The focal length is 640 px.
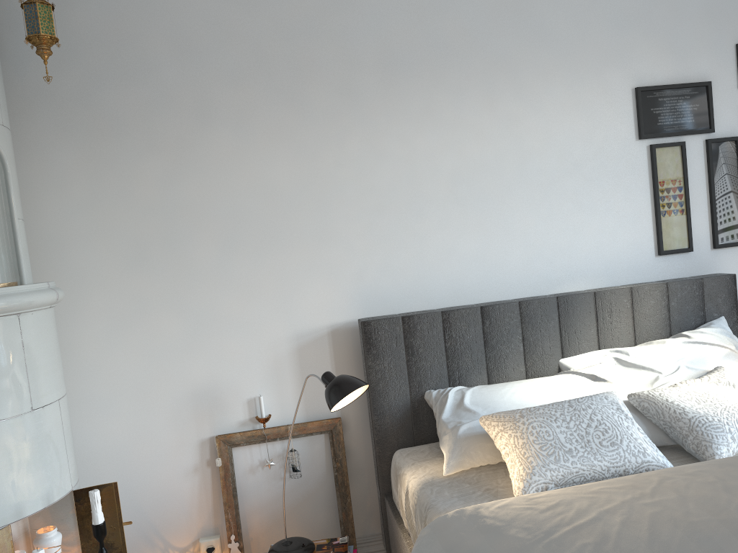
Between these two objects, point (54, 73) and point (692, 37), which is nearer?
point (54, 73)

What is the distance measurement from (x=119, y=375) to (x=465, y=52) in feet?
6.52

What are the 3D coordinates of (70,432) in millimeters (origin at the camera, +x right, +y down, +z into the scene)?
(-1049, 508, 2249)

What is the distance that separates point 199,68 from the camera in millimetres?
2589

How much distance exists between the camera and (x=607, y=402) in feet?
7.14

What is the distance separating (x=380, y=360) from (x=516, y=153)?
3.57ft

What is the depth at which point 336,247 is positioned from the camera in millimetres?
2712

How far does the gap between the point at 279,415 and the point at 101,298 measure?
872 mm

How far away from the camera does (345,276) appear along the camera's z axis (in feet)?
8.94

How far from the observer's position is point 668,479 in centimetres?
179

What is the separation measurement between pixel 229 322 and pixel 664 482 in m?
1.71

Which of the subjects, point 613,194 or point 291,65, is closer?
point 291,65

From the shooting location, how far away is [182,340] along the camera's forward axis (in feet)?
8.66

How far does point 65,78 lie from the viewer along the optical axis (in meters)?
2.52

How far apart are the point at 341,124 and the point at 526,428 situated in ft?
4.72

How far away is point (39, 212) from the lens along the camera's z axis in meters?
2.53

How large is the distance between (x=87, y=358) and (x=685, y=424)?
2.25 m

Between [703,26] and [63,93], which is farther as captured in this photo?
[703,26]

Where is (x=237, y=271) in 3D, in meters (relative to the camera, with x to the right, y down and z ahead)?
(-0.55, -0.07, 2.66)

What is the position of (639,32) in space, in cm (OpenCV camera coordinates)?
(121, -114, 286)

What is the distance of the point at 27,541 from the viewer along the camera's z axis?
7.38 ft
